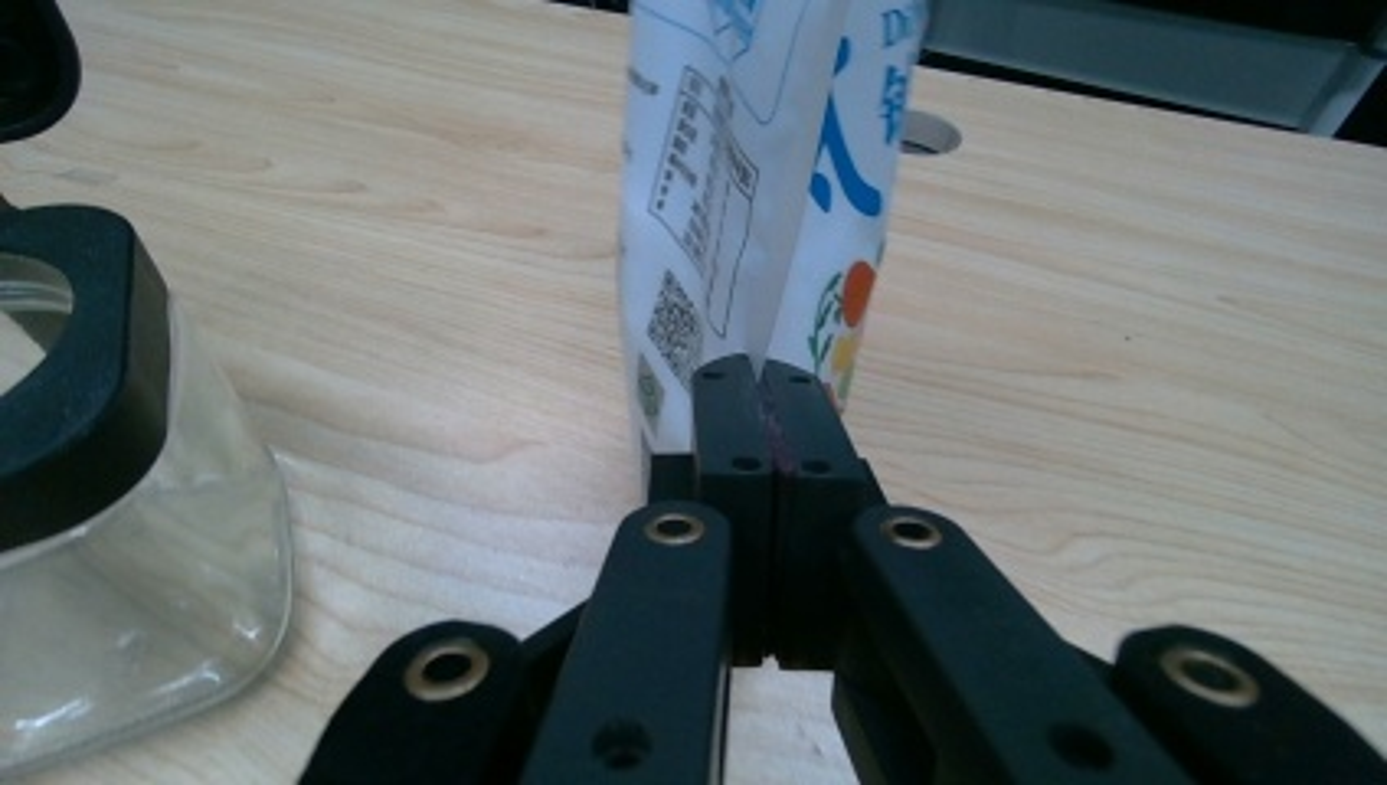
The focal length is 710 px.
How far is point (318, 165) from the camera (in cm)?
30.8
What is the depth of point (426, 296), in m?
0.249
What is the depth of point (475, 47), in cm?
40.3
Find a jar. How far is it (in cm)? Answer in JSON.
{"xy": [116, 541], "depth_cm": 17.8}
